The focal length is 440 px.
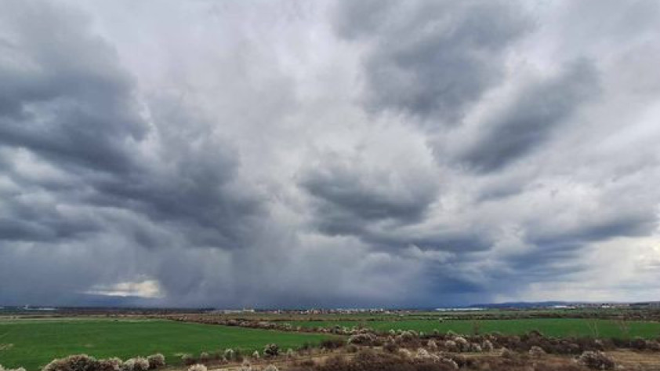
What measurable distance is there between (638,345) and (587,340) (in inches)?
253

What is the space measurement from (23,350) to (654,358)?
7309 cm

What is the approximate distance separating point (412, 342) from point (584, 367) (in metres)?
24.5

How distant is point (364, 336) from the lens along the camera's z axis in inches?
2659

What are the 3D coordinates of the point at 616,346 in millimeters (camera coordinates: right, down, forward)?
(40277, 22796, 63054)

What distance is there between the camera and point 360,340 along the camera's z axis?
6589cm

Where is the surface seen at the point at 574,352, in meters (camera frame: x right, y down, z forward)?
(32.12, 22.09, 58.60)

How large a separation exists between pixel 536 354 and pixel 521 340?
12.3 meters

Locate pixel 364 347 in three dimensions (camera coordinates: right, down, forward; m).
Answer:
(4.61, 21.71, 58.52)

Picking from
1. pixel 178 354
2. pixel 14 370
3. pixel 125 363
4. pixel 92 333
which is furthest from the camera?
pixel 92 333

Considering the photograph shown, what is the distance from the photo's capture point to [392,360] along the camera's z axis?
144ft

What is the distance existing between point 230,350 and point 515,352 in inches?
1401

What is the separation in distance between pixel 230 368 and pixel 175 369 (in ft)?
16.4

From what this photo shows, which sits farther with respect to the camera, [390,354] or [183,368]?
[390,354]

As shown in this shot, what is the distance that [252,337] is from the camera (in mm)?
70883

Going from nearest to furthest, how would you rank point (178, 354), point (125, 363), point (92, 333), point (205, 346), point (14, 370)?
point (14, 370)
point (125, 363)
point (178, 354)
point (205, 346)
point (92, 333)

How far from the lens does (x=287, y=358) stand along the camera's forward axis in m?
47.5

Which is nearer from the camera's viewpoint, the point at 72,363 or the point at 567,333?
the point at 72,363

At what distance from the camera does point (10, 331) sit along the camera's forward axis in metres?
76.3

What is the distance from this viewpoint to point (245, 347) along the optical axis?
2186 inches

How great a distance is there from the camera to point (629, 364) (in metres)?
47.6

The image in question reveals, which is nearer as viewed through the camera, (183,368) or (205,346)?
(183,368)

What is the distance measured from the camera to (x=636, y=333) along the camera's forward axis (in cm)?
7694
